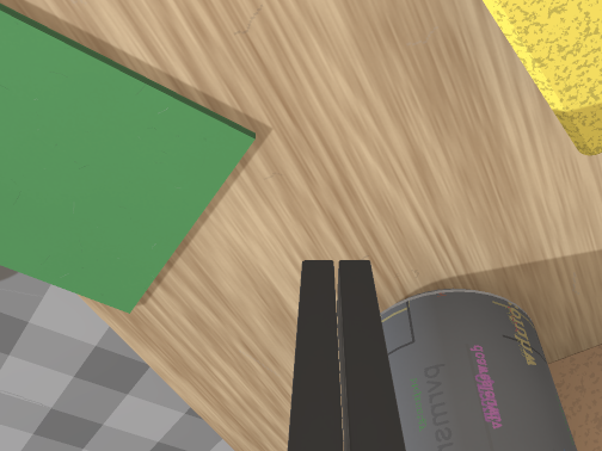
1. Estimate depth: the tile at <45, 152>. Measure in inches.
Approximately 6.2in.
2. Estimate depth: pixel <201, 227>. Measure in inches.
Approximately 6.9in.
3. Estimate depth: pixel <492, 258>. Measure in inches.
Approximately 7.2in.
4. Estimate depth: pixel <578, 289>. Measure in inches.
Approximately 7.6in.
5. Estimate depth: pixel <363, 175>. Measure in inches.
Approximately 6.5in.
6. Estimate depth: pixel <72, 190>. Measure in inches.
Approximately 6.5in.
